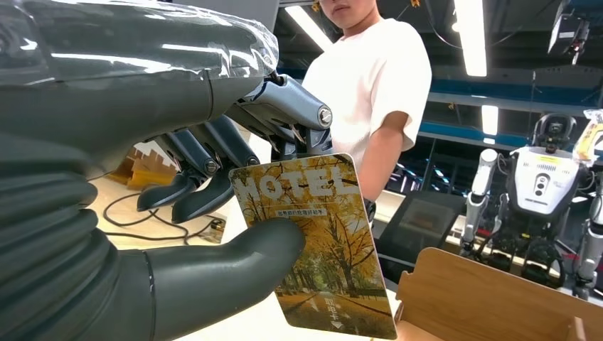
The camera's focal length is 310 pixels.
Q1. Distance from pixel x=469, y=251 to pixel x=487, y=176?
a: 2.8 feet
b: 0.9 feet
c: 1.6 feet
d: 5.0 feet
A1. c

Q2. How far is pixel x=469, y=251 from me, looking through this camera?
a: 6.4 feet
b: 4.0 feet
c: 2.5 feet
A2. a

Q3. distance camera pixel x=487, y=176
a: 6.2 feet
b: 23.3 feet
c: 12.0 feet
d: 45.3 feet
A3. a

